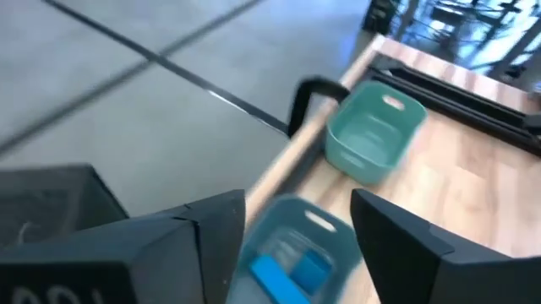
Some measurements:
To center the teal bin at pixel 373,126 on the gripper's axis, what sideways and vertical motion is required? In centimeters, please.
right 15.0 cm / down 5.2 cm
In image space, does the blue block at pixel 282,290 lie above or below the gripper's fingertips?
below
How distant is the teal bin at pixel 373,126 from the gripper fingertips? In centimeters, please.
around 37.2 cm
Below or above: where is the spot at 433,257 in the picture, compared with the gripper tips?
below
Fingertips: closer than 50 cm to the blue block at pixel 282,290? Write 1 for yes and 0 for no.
1
